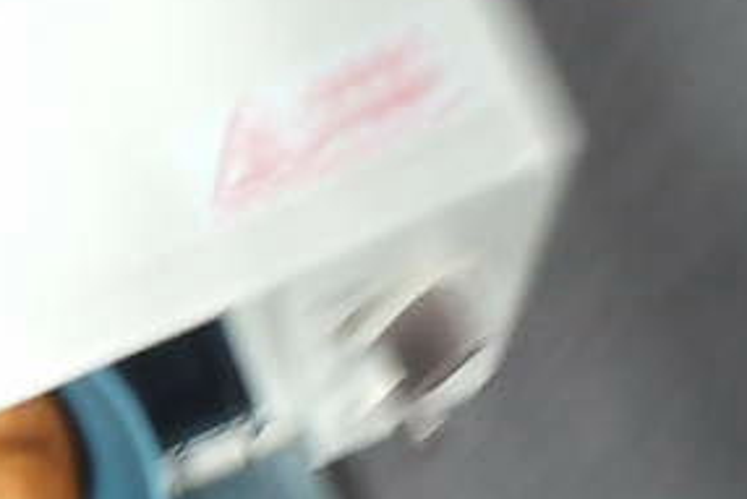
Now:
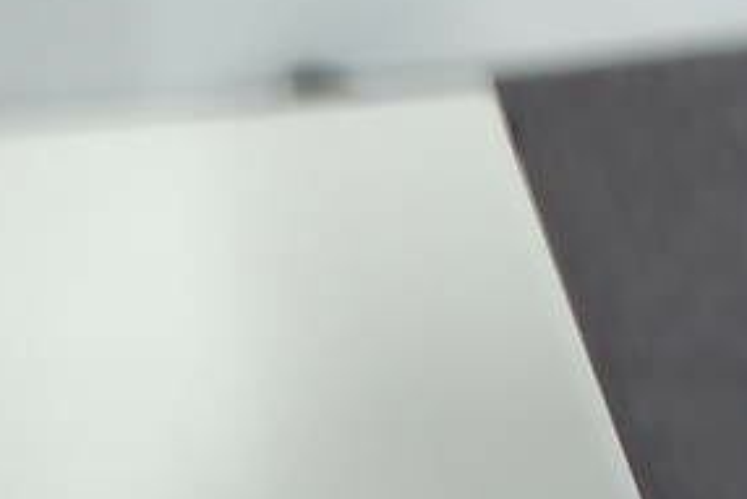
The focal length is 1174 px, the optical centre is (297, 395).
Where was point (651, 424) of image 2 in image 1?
out of view
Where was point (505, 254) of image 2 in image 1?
out of view
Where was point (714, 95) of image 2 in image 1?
out of view
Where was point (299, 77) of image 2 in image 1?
out of view
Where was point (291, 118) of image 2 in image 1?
out of view
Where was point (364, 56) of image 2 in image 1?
out of view
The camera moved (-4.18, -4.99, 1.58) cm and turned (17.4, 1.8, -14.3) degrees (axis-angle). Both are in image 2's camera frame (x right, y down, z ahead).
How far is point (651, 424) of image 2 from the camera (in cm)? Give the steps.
Match in image 1: out of view, so can't triangulate
Depth by eye ≈ 51.1 cm
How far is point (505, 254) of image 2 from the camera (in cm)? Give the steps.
Match in image 1: out of view, so can't triangulate
Depth by eye ≈ 28.9 cm
